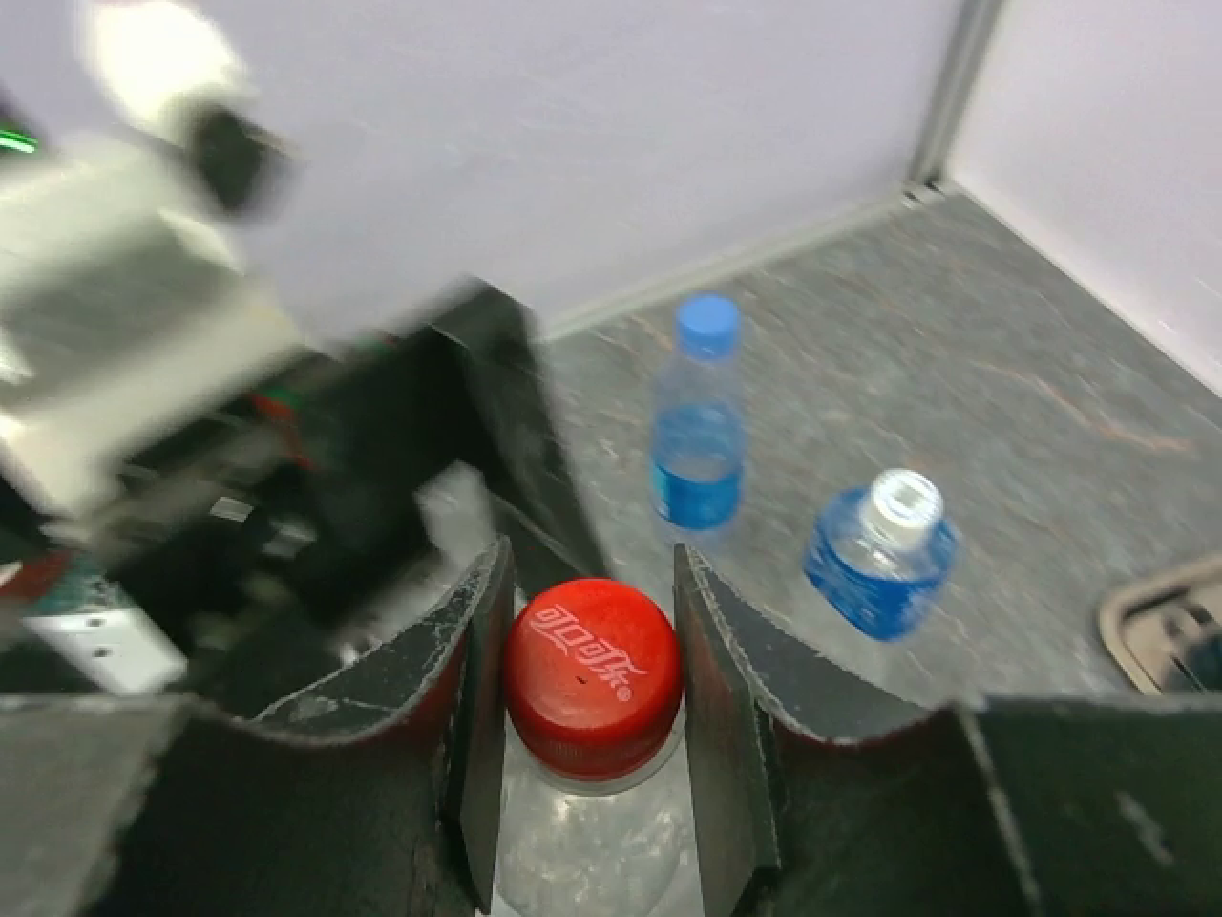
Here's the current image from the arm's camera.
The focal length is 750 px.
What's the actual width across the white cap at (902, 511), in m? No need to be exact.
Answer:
about 0.03 meters
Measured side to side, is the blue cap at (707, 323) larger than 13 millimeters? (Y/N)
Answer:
Y
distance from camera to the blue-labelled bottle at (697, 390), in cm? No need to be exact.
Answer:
about 42 centimeters
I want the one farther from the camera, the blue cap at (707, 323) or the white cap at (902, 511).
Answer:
the blue cap
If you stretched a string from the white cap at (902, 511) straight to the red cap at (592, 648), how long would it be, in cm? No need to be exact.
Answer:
about 26 centimeters
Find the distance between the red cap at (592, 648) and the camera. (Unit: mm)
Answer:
about 119 millimeters
